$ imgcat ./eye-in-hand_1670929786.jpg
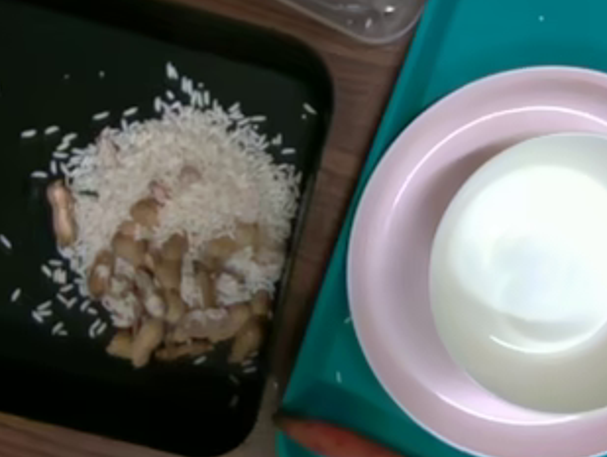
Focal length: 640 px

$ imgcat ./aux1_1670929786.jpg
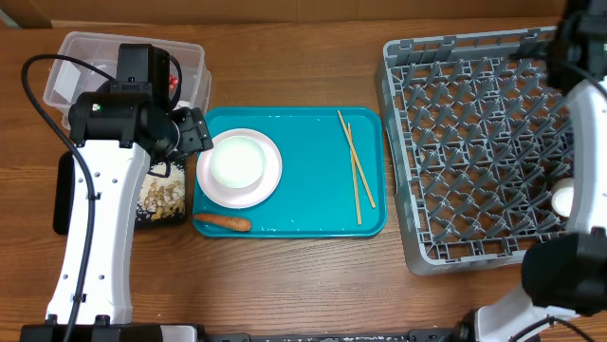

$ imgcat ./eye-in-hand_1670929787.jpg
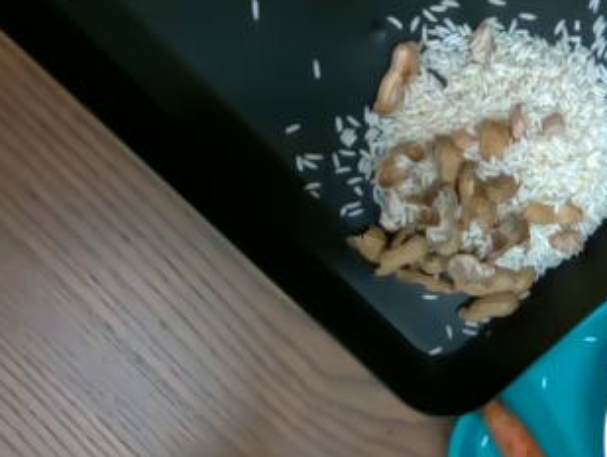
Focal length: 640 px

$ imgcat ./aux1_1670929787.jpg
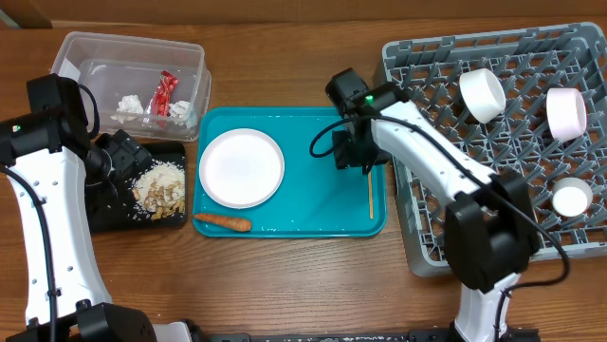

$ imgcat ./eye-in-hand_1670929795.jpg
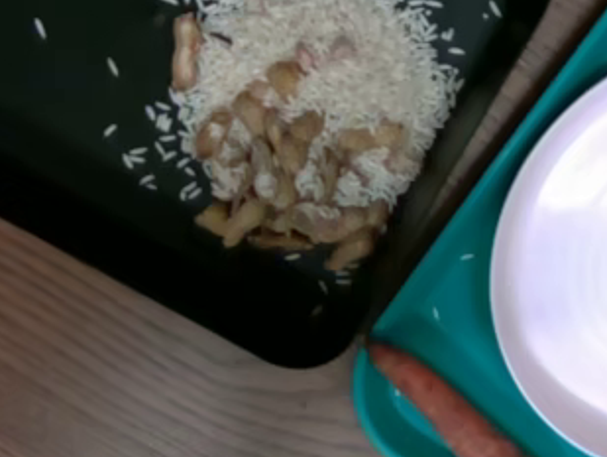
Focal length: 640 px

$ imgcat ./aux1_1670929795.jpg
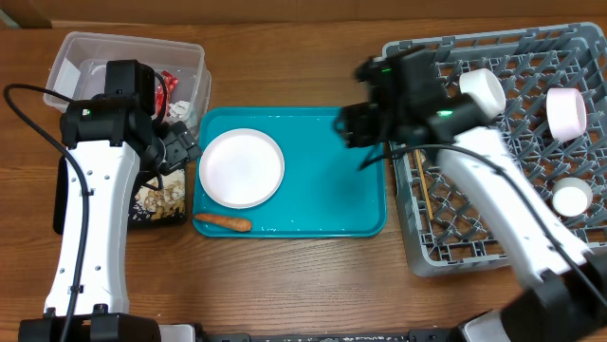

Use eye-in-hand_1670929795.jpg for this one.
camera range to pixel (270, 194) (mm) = 268
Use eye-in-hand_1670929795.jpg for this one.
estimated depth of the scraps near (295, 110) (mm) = 258
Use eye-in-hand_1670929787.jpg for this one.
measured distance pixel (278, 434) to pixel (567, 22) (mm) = 223
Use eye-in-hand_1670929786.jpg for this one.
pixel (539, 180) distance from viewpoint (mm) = 291
